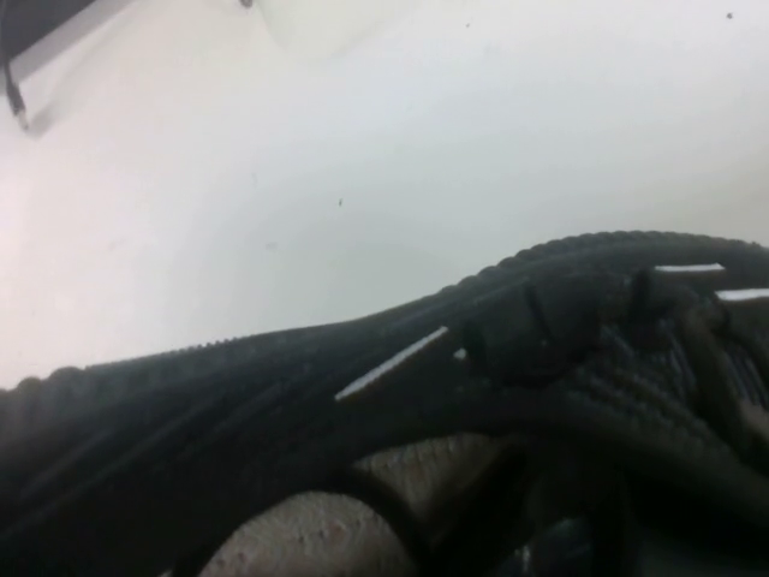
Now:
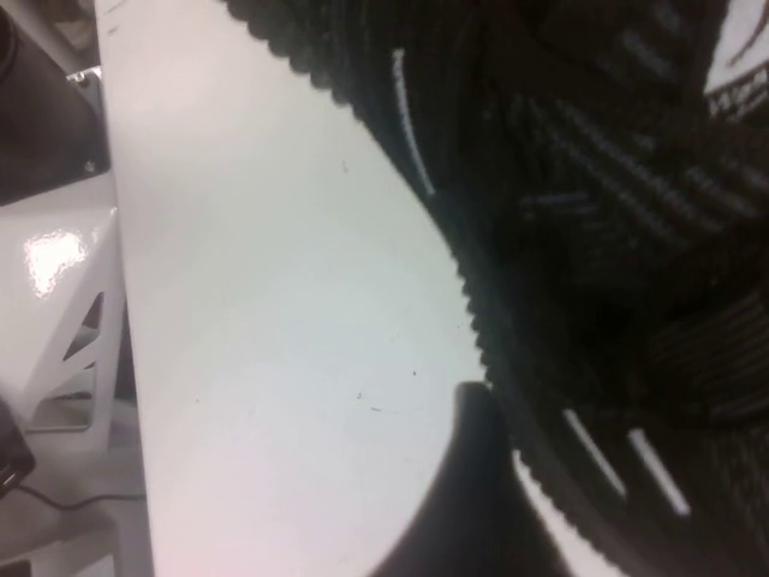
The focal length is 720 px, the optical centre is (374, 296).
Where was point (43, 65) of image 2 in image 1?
out of view
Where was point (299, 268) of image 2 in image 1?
out of view
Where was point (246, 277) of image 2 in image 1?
out of view
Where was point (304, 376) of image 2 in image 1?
out of view
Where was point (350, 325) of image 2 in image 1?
out of view
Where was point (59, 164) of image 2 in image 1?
out of view
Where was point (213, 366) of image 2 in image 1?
out of view
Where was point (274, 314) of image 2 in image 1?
out of view
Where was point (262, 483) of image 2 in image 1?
out of view
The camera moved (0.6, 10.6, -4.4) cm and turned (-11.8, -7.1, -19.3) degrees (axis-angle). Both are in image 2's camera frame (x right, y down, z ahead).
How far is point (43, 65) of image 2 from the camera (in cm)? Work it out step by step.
Same point in image 1: out of view, so can't triangulate
Depth by eye ~ 42.8 cm
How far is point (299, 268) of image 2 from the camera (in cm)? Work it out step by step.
Same point in image 1: out of view, so can't triangulate
Depth by eye ~ 42.5 cm
